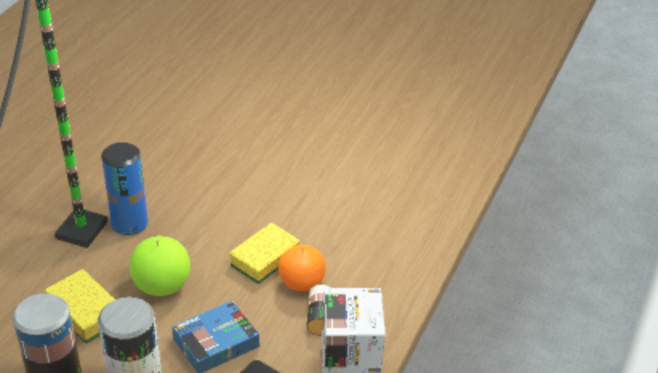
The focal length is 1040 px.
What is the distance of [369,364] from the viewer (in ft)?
4.050

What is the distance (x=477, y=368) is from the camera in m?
2.105

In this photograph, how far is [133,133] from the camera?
1.677m

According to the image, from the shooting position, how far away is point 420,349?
2139 millimetres

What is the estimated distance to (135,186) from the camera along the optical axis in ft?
4.721

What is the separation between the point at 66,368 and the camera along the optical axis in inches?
48.92

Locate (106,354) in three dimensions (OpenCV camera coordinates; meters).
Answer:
(-0.264, 0.199, 1.222)

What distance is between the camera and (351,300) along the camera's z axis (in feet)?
4.075

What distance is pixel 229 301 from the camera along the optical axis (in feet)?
4.474

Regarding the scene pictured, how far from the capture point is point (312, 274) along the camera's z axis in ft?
4.540
